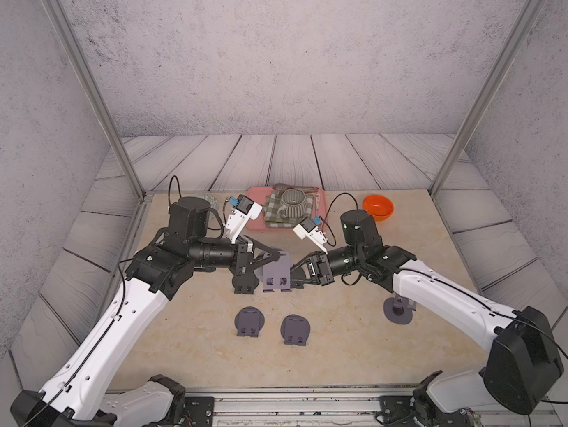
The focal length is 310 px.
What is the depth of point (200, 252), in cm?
55.5
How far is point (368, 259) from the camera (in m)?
0.635
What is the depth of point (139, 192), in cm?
124.9
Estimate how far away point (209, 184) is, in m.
1.249
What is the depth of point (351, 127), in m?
1.058
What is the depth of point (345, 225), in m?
0.644
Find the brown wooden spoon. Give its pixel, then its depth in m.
(281, 186), 1.240 m
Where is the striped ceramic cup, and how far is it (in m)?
(294, 206), 1.081 m
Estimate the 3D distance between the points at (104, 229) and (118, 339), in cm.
68.5
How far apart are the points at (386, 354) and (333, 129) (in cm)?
71.7
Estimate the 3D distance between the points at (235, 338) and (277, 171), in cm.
62.1
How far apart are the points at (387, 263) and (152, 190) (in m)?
1.000
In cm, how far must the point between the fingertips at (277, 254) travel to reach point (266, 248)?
3.2
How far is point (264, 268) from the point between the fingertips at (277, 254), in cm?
3.9
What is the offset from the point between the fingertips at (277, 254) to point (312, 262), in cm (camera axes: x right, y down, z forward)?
7.4, 2.1, 2.7
